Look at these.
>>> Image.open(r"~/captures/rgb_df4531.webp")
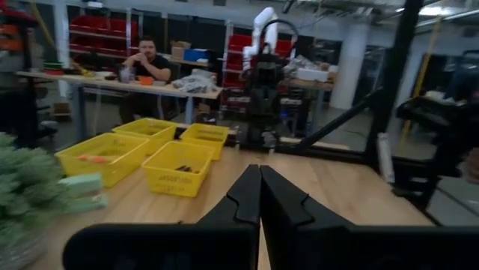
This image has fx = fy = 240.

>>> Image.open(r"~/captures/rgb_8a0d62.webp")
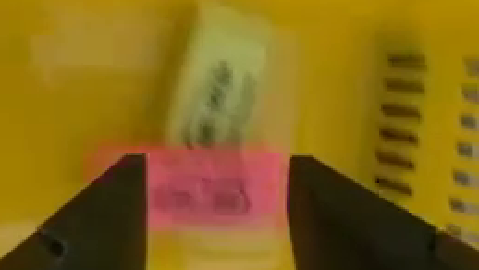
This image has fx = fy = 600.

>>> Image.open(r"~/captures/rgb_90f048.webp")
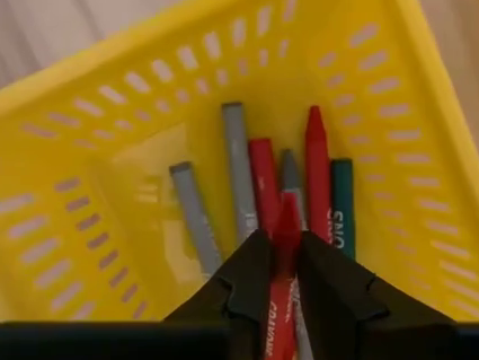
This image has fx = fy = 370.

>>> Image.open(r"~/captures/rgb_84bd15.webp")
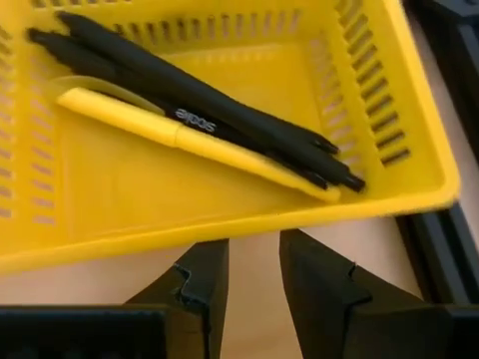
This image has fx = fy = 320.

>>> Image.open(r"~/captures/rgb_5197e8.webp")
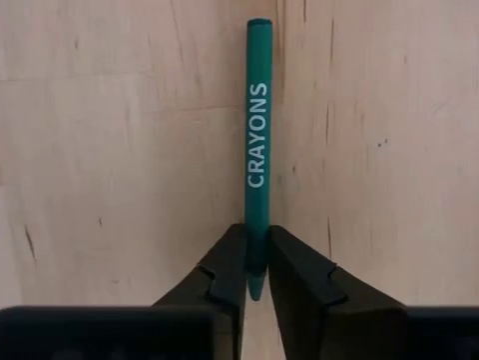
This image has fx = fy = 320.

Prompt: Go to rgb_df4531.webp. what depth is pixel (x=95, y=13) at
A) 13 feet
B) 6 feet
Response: A

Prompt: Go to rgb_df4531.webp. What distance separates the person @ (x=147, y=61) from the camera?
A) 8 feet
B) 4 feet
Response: A

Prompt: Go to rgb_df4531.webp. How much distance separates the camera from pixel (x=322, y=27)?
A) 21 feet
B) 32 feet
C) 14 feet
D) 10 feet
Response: C

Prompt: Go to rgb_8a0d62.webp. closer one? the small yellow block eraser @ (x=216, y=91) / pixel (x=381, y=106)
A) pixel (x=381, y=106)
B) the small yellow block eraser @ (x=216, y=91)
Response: B

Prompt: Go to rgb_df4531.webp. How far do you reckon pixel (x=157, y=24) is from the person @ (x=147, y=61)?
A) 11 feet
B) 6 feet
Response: B

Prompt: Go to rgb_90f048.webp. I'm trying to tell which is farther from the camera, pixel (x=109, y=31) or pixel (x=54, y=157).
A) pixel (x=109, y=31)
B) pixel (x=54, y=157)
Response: A

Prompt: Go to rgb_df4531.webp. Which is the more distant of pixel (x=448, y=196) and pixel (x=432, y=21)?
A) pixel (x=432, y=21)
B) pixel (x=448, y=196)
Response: A

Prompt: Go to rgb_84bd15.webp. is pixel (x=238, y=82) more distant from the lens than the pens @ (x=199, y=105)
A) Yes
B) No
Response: A

